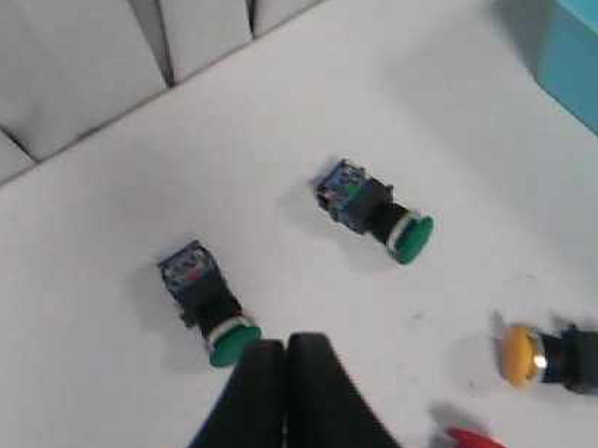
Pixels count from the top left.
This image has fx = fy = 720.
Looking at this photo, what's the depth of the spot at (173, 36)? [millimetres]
503
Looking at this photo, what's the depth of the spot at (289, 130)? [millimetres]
561
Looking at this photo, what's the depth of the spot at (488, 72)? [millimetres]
565
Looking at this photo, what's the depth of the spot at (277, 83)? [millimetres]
575
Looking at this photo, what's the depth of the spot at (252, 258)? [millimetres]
527
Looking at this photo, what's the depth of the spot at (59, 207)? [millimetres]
553
